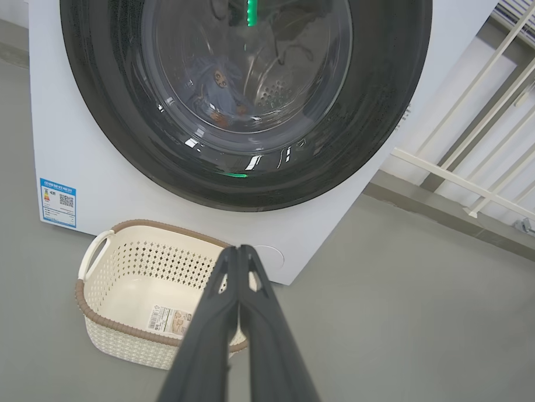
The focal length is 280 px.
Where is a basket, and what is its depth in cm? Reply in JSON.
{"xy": [142, 281], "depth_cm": 56.7}
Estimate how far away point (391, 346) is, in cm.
66.7
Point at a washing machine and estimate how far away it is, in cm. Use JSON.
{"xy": [160, 108], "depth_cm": 43.4}
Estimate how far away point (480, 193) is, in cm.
148.9
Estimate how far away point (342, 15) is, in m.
0.361
